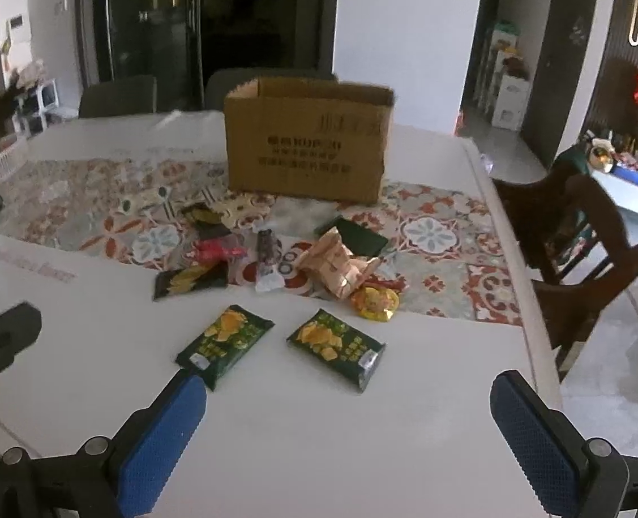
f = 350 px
1. Tell me the distance between the camera and point (299, 252). Round it.
Its depth is about 42 cm.
2. Tell me the distance between the camera and point (296, 37). Round it.
Its depth is about 150 cm.
3. Tell me the distance between the camera and point (267, 56). Round it.
Its depth is about 172 cm.
4. Tell me the distance between the camera and point (253, 332). Round it.
Its depth is about 32 cm.
5. Tell me the distance between the camera and point (73, 154). Round it.
Its depth is about 70 cm.
6. Tell me the distance between the camera and point (458, 434). Round it.
Its depth is about 25 cm.
